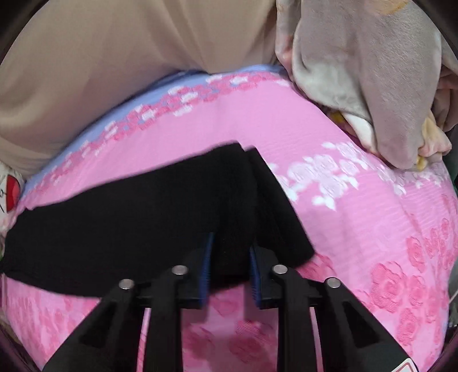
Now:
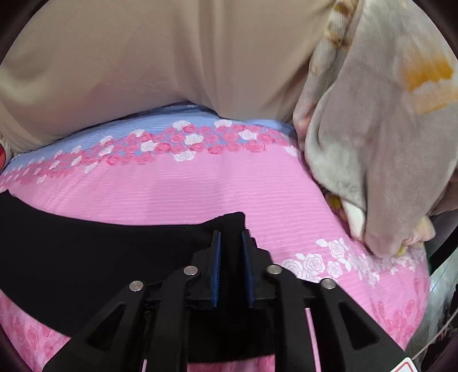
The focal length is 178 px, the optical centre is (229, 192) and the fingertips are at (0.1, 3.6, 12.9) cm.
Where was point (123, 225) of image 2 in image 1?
[133, 173]
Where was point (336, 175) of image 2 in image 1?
[329, 91]
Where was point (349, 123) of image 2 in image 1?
[326, 41]
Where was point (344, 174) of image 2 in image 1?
[337, 88]
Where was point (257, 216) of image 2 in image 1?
[258, 138]
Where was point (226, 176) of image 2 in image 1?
[223, 115]
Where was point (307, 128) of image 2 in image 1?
[291, 59]
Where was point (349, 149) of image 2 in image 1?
[335, 65]
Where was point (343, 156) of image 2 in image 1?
[331, 72]
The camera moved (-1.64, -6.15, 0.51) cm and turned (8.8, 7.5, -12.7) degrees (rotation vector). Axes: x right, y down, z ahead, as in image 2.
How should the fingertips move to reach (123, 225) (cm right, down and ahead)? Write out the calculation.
Match in image 1: (133, 173)
Lens distortion: too large to triangulate
Depth by eye ≈ 17.6 cm
Right of the camera ≈ -12.4 cm
Down from the camera ≈ 3.8 cm
Offset = (right, down, depth) - fingertips = (-12.4, 3.8, 17.6) - (0.1, 3.6, 12.9) = (-12.5, 0.2, 4.7) cm
Between the fingers? no
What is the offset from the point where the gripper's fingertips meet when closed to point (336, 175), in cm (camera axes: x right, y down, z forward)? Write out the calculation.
Match in image 1: (329, 91)
Lens distortion: too large to triangulate
Depth by eye ≈ 25.1 cm
Right of the camera ≈ 17.3 cm
Down from the camera ≈ -2.7 cm
Offset = (right, down, depth) - fingertips = (17.3, -2.7, 25.1) - (0.1, 3.6, 12.9) = (17.2, -6.3, 12.2) cm
Between the fingers? no
